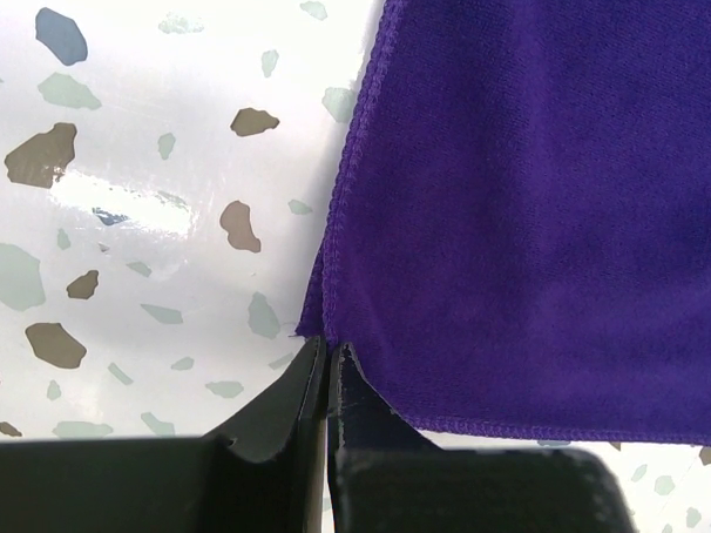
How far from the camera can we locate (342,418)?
85mm

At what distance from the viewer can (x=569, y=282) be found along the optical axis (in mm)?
178

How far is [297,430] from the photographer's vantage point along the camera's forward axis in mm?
79

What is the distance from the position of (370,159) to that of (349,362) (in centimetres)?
7.2

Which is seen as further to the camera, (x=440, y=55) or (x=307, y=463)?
(x=440, y=55)

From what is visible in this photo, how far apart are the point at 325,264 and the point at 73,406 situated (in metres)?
0.112

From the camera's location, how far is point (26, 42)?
13.5 centimetres

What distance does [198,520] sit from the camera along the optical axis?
3.2cm

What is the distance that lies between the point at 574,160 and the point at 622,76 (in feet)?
0.106

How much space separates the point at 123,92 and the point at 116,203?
0.036 metres

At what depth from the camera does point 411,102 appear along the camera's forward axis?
155 mm

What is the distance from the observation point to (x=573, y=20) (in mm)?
155

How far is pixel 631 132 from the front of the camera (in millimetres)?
167

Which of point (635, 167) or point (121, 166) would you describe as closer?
point (121, 166)

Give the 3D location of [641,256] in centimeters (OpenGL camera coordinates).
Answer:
(11.3, 0.4, -18.0)

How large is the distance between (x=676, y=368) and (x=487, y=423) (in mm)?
93

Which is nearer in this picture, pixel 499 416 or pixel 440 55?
pixel 440 55

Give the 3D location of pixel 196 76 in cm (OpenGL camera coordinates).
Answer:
(-5.0, 6.0, -14.5)

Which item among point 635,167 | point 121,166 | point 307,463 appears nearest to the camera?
point 307,463

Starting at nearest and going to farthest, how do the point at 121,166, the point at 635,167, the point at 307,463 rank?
the point at 307,463, the point at 121,166, the point at 635,167

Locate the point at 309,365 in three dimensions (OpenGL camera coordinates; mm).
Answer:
(-12, -25, -117)

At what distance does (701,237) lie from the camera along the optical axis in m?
0.181
